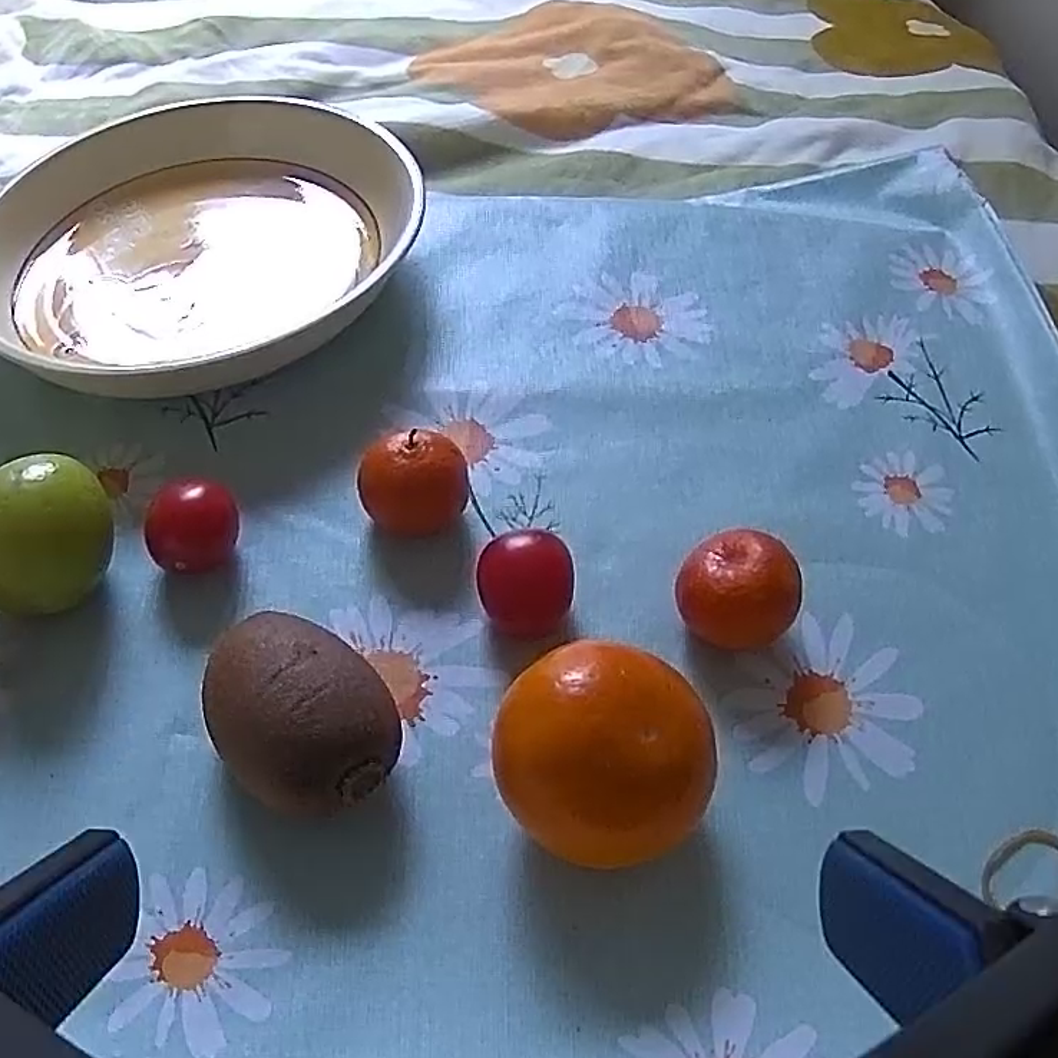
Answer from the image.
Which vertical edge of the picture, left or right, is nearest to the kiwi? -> Left.
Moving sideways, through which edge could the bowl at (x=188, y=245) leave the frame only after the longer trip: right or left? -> Right.
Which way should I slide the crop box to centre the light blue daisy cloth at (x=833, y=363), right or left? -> Right.
